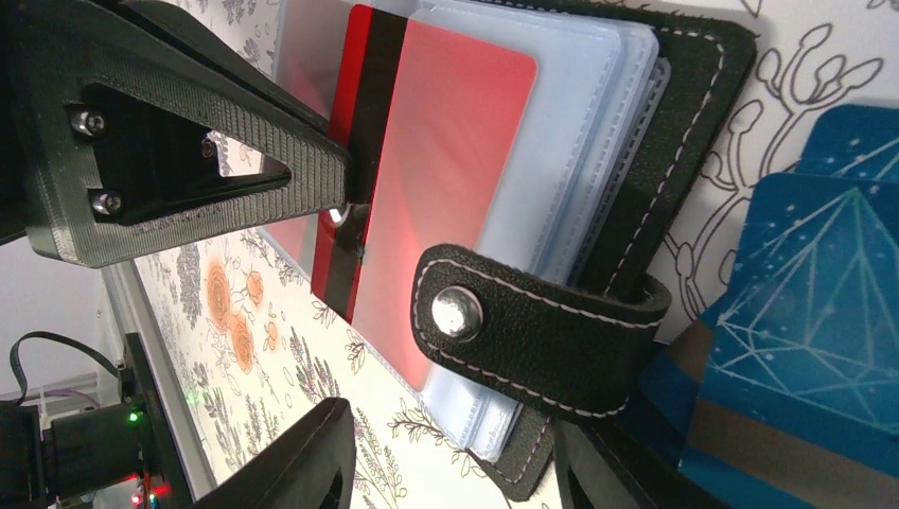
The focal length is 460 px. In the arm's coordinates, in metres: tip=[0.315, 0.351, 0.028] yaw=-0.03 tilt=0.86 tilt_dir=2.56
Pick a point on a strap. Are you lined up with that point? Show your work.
Strap: at (550, 344)
Spot straight below the gripper: (488, 409)
Error right in the image ≈ 0.026 m
Error up in the image ≈ 0.021 m
Image right, in the arm's axes = (cos(yaw), sin(yaw)) = (cos(-0.03), sin(-0.03)) = (1.000, -0.030)
Image up, in the arm's axes = (-sin(yaw), cos(yaw)) = (0.030, 1.000)
Move = error right * image right + error up * image up = 0.026 * (1.000, -0.030) + 0.021 * (0.030, 1.000) = (0.027, 0.020) m
Goal = tip + move = (0.315, 0.351) + (0.027, 0.020) = (0.342, 0.371) m
Length of the move = sqrt(0.027^2 + 0.020^2) = 0.034 m
Lined up (within 0.02 m)? 0.034 >= 0.02, so no
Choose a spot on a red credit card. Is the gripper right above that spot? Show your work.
Red credit card: at (428, 143)
Spot straight below the gripper: (488, 409)
Error right in the image ≈ -0.012 m
Error up in the image ≈ 0.060 m
Image right, in the arm's axes = (cos(yaw), sin(yaw)) = (cos(-0.03), sin(-0.03)) = (1.000, -0.030)
Image up, in the arm's axes = (-sin(yaw), cos(yaw)) = (0.030, 1.000)
Move = error right * image right + error up * image up = -0.012 * (1.000, -0.030) + 0.060 * (0.030, 1.000) = (-0.010, 0.060) m
Goal = tip + move = (0.315, 0.351) + (-0.010, 0.060) = (0.305, 0.411) m
Length of the move = sqrt((-0.010)^2 + 0.060^2) = 0.061 m
Lined up (within 0.02 m)? 0.061 >= 0.02, so no
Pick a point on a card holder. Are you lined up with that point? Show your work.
Card holder: at (706, 47)
Spot straight below the gripper: (488, 409)
Error right in the image ≈ 0.043 m
Error up in the image ≈ 0.067 m
Image right, in the arm's axes = (cos(yaw), sin(yaw)) = (cos(-0.03), sin(-0.03)) = (1.000, -0.030)
Image up, in the arm's axes = (-sin(yaw), cos(yaw)) = (0.030, 1.000)
Move = error right * image right + error up * image up = 0.043 * (1.000, -0.030) + 0.067 * (0.030, 1.000) = (0.045, 0.066) m
Goal = tip + move = (0.315, 0.351) + (0.045, 0.066) = (0.360, 0.417) m
Length of the move = sqrt(0.045^2 + 0.066^2) = 0.080 m
Lined up (within 0.02 m)? 0.080 >= 0.02, so no
